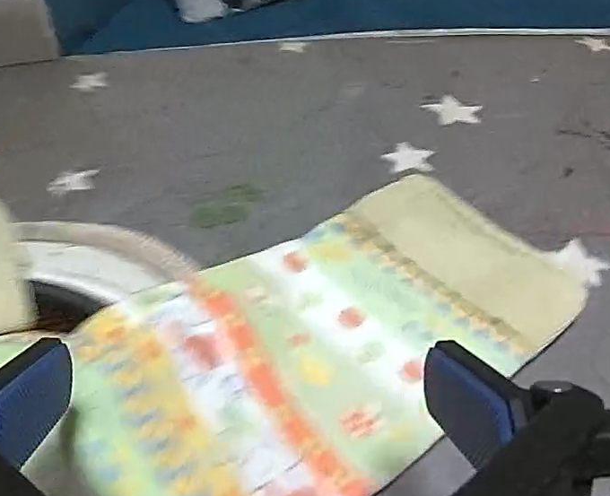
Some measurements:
distance from camera to the spot at pixel (584, 369):
22.6 cm.
depth at the spot at pixel (447, 208):
28.1 cm.
farther object (the spot at pixel (539, 212) | the spot at pixel (266, 363)):
The spot at pixel (539, 212).
the spot at pixel (344, 167) observed depth:
32.7 cm.
